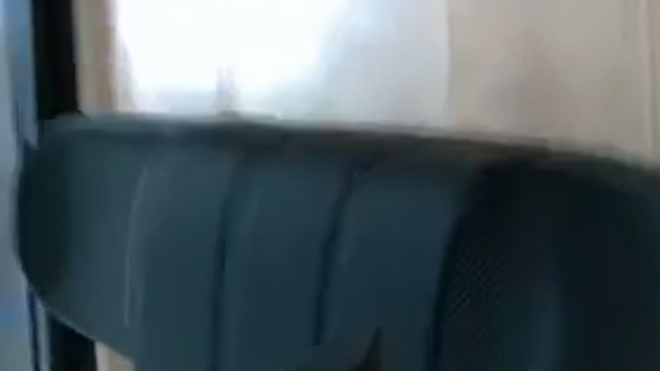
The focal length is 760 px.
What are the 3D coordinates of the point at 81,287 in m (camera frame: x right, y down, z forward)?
(-0.082, 0.035, 0.274)

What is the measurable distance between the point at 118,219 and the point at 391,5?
0.106 meters

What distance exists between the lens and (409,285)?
15.5 cm

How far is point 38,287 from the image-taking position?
295mm

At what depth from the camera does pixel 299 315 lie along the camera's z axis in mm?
178

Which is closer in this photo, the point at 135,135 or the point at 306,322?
the point at 306,322

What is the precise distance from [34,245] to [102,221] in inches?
2.04

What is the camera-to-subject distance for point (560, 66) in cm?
17.8

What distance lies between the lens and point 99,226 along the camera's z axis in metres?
0.257

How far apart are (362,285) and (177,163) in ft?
0.257

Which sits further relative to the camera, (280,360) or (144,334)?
(144,334)

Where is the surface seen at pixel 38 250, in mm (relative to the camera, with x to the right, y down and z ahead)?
(-101, 24, 292)

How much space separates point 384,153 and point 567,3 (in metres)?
0.058

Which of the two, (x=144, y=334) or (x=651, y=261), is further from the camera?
(x=144, y=334)

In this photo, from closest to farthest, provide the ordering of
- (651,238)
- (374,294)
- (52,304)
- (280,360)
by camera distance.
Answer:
(651,238), (374,294), (280,360), (52,304)

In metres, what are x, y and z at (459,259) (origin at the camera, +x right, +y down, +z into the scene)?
(0.026, 0.015, 0.150)

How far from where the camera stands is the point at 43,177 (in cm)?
28.5

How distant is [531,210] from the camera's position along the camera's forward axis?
0.148 meters

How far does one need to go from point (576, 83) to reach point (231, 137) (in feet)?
0.302

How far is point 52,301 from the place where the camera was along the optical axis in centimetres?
28.9

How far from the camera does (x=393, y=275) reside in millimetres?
158

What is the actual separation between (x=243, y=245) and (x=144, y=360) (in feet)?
0.200

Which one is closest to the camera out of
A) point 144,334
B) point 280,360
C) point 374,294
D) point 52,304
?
point 374,294
